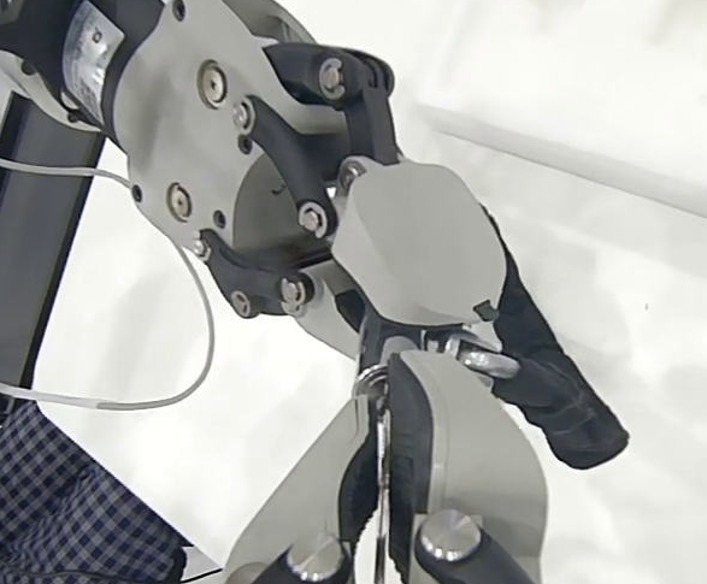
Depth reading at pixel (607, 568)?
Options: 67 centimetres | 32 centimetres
32 centimetres
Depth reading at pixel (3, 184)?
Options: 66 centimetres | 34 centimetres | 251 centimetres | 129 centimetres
129 centimetres
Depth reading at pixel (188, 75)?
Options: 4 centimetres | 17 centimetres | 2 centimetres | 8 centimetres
17 centimetres
